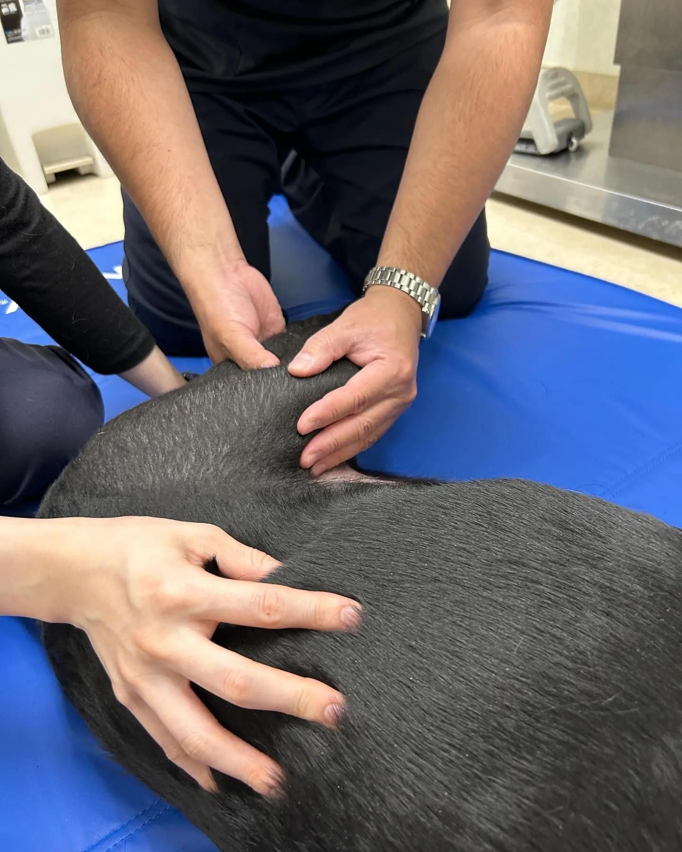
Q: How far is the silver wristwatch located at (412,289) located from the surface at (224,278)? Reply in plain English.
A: Taking depth into account, the silver wristwatch located at (412,289) and the surface at (224,278) are 0.161 m apart.
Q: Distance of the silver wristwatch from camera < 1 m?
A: yes
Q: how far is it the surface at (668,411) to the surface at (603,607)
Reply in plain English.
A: distance from the surface at (668,411) to the surface at (603,607) is roughly 0.433 m
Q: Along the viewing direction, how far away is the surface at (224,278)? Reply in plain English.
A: The range from the camera to the surface at (224,278) is 0.793 m.
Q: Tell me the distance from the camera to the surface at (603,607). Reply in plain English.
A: Seen from the camera, the surface at (603,607) lies at a depth of 0.500 m.
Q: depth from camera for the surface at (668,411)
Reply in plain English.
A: The surface at (668,411) is at a depth of 0.882 m.
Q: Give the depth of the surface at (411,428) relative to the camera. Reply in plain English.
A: From where the picture was taken, the surface at (411,428) is about 0.886 m away.
